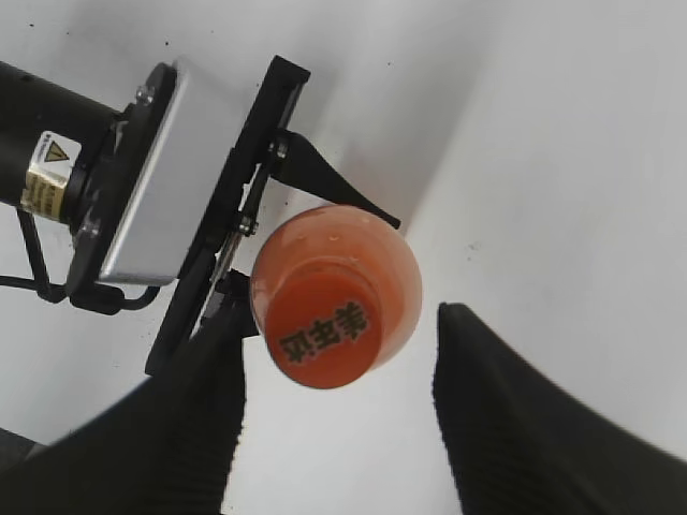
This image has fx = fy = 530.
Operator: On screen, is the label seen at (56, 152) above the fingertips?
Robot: yes
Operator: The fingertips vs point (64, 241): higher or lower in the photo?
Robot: lower
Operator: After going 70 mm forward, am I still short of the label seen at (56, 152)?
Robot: yes
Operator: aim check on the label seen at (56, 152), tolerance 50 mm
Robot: no
